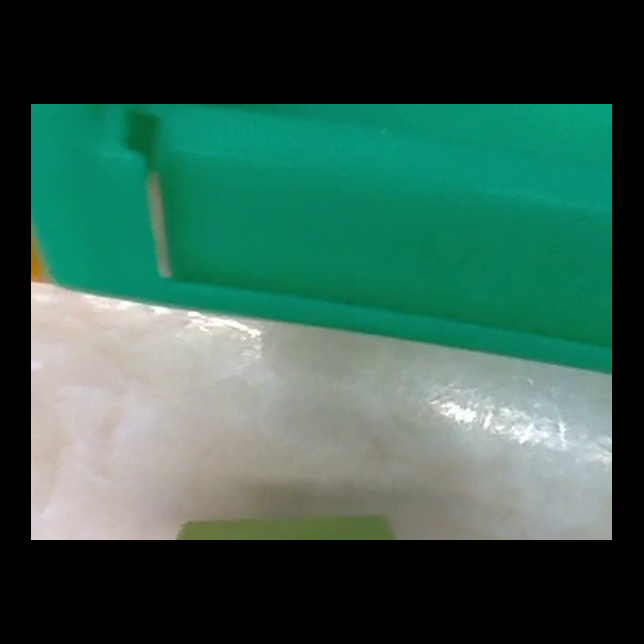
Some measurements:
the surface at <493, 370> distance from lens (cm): 11.2
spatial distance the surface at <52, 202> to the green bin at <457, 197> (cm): 4.2
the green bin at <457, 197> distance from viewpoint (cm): 6.6
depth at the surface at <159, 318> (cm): 11.2
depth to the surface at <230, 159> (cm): 6.4
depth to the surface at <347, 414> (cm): 11.3
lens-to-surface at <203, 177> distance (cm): 6.5
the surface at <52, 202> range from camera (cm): 6.7
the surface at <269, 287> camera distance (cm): 7.6
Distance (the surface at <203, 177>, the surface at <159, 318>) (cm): 5.2
